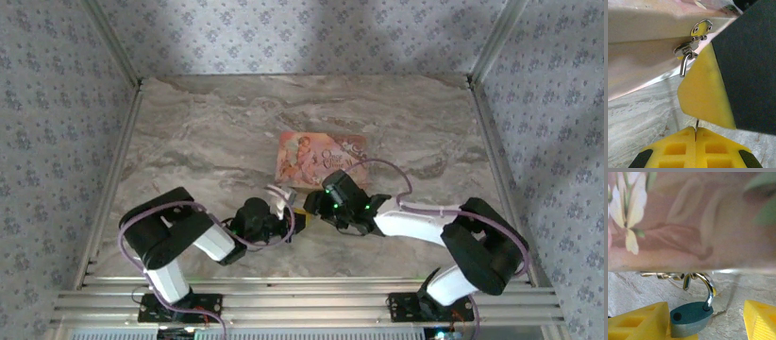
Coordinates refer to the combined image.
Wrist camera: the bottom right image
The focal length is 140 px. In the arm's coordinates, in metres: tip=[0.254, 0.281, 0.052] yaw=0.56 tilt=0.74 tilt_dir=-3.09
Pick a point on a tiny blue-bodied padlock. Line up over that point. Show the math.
Tiny blue-bodied padlock: pixel (688, 319)
Going straight down, the gripper lands at: (706, 307)
Error right in the image ~ -0.004 m
Error up in the image ~ -0.003 m
Image right, in the arm's axes = (cos(yaw), sin(yaw)) = (cos(0.56), sin(0.56)) = (0.847, 0.531)
Image up, in the arm's axes = (-sin(yaw), cos(yaw)) = (-0.531, 0.847)
Move = error right * image right + error up * image up = -0.004 * (0.847, 0.531) + (-0.003) * (-0.531, 0.847) = (-0.002, -0.005) m
Target = tip + move = (0.254, 0.281) + (-0.002, -0.005) = (0.252, 0.276) m
Length of the move = sqrt((-0.002)**2 + (-0.005)**2) = 0.005 m
Lined up before the move (within 0.02 m)? 0.005 < 0.02, so yes
